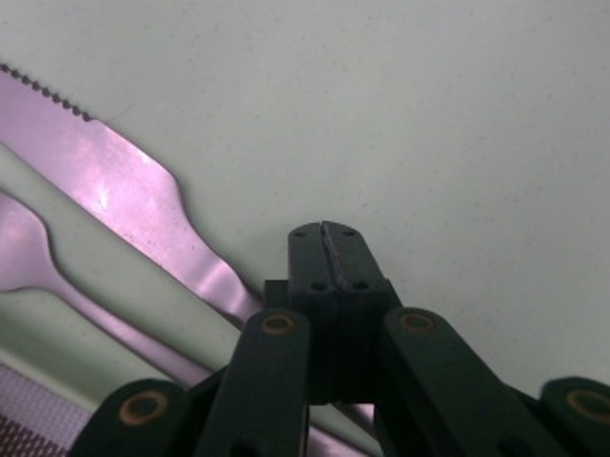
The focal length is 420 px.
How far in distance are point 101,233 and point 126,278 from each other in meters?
0.01

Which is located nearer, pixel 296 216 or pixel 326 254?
pixel 326 254

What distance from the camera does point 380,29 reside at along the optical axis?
0.388 feet

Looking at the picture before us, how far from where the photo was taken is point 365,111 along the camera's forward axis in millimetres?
117

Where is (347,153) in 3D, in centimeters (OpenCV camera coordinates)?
(1.2, -2.1, 11.5)

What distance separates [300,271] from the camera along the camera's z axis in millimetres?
81

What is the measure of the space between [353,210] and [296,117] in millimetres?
30

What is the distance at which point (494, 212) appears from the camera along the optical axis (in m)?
0.12

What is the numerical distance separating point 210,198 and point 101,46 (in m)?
0.05

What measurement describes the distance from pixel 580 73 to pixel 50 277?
159 millimetres

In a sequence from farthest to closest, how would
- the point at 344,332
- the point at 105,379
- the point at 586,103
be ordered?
1. the point at 586,103
2. the point at 105,379
3. the point at 344,332

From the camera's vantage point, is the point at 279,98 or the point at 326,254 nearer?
the point at 326,254

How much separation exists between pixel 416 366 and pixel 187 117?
86mm

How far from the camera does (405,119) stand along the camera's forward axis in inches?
4.63

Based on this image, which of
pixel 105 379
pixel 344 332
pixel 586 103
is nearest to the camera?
pixel 344 332

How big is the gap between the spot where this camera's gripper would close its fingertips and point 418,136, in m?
0.04

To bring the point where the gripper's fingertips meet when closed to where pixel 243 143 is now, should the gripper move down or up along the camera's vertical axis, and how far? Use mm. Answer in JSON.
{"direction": "up", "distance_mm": 31}

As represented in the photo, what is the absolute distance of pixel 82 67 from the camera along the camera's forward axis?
0.11m

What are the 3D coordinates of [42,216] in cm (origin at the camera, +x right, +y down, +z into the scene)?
(-7.0, -0.3, 10.6)

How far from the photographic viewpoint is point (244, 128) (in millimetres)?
113

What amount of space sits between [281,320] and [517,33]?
4.36 inches

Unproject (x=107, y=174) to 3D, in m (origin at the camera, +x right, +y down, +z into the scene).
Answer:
(-0.053, -0.015, 0.108)

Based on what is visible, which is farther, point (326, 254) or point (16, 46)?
point (16, 46)

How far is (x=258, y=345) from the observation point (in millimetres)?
65

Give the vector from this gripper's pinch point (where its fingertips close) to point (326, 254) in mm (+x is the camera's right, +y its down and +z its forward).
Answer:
(0, -2, -27)

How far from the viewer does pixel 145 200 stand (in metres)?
0.11

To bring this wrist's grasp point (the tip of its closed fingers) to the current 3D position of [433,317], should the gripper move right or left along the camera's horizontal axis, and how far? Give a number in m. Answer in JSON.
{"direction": "right", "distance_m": 0.018}
